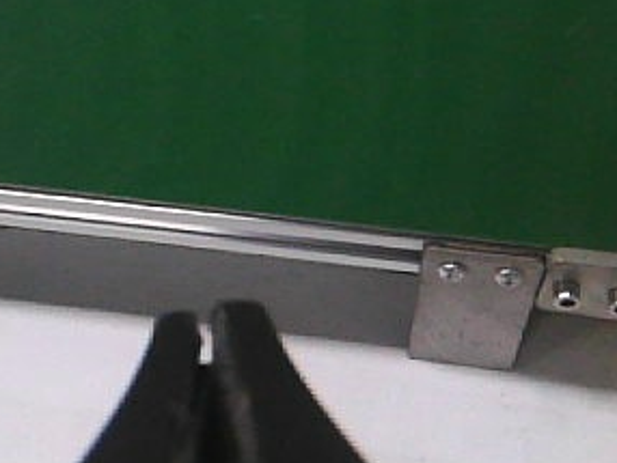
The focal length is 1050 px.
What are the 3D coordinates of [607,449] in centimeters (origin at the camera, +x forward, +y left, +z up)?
(34.5, -9.0, -6.5)

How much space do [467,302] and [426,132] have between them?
2.04 inches

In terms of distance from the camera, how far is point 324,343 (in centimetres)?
36.4

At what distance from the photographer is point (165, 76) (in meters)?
0.34

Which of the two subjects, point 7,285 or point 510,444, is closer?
point 510,444

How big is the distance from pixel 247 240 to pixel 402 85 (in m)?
0.07

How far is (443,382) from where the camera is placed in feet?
1.17

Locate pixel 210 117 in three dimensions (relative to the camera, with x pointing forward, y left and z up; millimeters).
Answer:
(327, 30, 35)

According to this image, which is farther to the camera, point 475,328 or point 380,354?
point 380,354

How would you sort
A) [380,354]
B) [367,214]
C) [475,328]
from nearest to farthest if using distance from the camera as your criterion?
[367,214]
[475,328]
[380,354]

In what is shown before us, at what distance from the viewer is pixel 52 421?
34.8 centimetres

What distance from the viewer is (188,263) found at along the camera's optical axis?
376mm

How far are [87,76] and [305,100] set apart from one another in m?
0.07

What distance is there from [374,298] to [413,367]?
27 millimetres

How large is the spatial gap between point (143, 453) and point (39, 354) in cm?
28.6

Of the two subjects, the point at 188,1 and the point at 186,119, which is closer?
the point at 186,119

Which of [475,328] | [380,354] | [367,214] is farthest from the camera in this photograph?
[380,354]

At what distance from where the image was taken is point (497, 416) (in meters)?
0.35

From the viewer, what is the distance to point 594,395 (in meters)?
0.35

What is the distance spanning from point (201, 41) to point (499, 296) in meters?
0.12

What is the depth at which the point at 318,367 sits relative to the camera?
359 millimetres

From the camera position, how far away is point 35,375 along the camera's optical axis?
0.36 metres

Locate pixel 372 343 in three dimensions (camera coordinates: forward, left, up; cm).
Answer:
(36.4, -2.1, -3.7)
